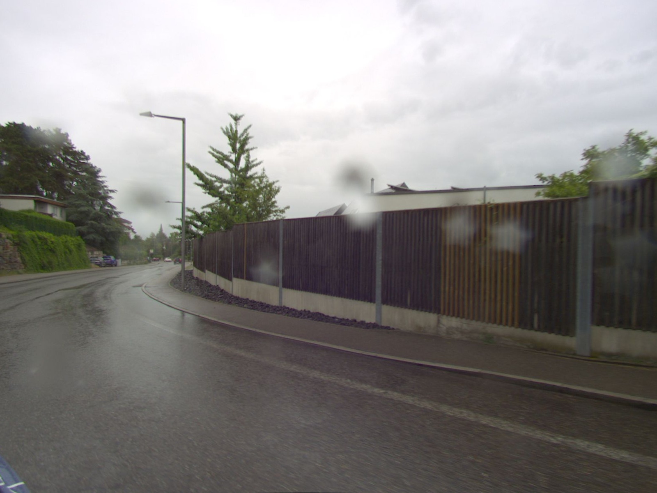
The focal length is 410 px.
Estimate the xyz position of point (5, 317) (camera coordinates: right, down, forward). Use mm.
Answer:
(-9223, 1967, 11225)

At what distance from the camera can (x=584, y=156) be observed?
7.86m

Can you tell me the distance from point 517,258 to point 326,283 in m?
4.89

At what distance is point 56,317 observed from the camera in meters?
11.0

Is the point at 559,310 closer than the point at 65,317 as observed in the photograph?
Yes

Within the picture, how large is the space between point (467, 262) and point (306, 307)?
194 inches

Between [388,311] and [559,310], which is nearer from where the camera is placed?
[559,310]

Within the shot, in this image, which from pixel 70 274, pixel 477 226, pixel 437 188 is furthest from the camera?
pixel 70 274

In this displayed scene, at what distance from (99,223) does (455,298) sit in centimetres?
6849

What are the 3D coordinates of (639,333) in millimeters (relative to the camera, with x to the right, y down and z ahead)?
(4102, 1118, 5641)

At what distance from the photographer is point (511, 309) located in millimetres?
6784

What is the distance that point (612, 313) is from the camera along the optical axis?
5.80m

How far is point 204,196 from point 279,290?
48.0 feet

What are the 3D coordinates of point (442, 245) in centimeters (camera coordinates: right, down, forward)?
(212, -1, 780)

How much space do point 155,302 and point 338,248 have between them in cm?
936

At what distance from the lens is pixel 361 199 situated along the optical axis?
19417mm

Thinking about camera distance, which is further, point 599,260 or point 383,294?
point 383,294

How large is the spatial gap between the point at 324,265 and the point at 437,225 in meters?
3.48

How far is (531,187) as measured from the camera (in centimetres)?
1643

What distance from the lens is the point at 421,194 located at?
18185mm

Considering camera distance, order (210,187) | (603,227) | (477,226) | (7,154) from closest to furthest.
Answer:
(603,227)
(477,226)
(210,187)
(7,154)

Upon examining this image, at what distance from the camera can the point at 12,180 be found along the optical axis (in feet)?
213

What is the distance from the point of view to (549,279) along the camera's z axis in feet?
20.9
